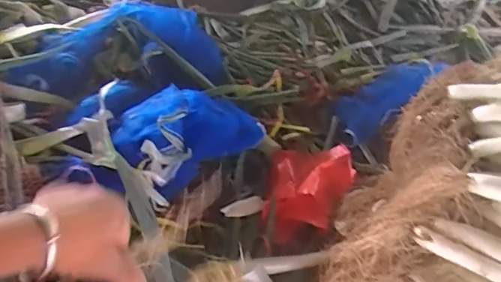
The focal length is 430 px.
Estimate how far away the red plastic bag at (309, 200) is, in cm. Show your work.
Edge pixels: (282, 150), (282, 243)
Actual span ≈ 21.3 cm
Span in pixels = 243 - 150 = 93 px
Distance = focal length × actual span / span in pixels = 430 × 21.3 / 93 = 98.5 cm
